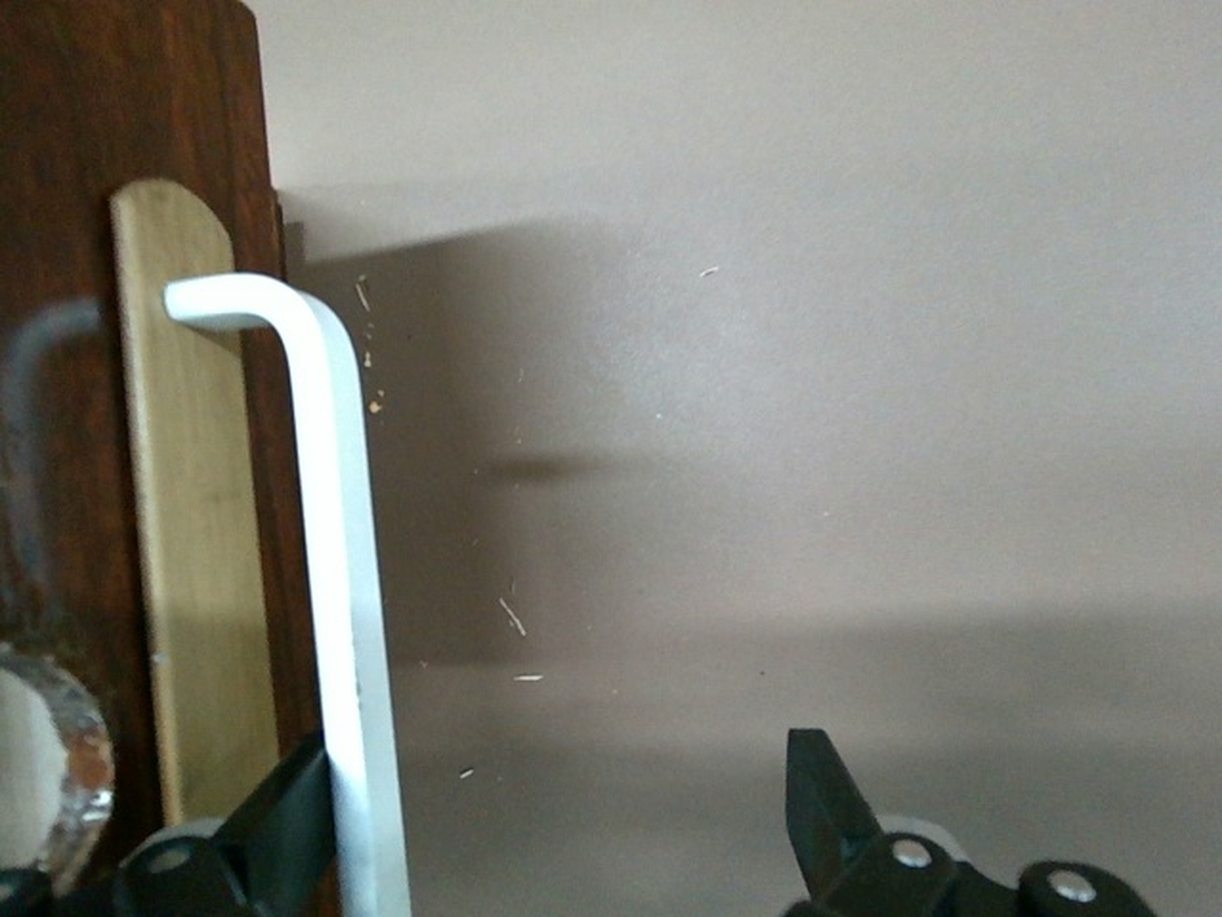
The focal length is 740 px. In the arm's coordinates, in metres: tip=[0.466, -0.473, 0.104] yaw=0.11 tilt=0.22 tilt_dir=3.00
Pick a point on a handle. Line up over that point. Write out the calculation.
Handle: at (346, 553)
Spot straight below the gripper: (653, 623)
Offset right in the image ≈ -0.031 m
Offset up in the image ≈ 0.048 m
Image right, in the arm's axes = (cos(yaw), sin(yaw)) = (cos(0.11), sin(0.11)) = (0.994, 0.110)
Image up, in the arm's axes = (-sin(yaw), cos(yaw)) = (-0.110, 0.994)
Move = offset right · image right + offset up · image up = -0.031 · (0.994, 0.110) + 0.048 · (-0.110, 0.994) = (-0.036, 0.044) m
Goal = tip + move = (0.466, -0.473) + (-0.036, 0.044) = (0.430, -0.429) m
Length of the move = √((-0.036)² + 0.044²) = 0.057 m
Lined up before the move (within 0.02 m)? 0.057 ≥ 0.02, so no
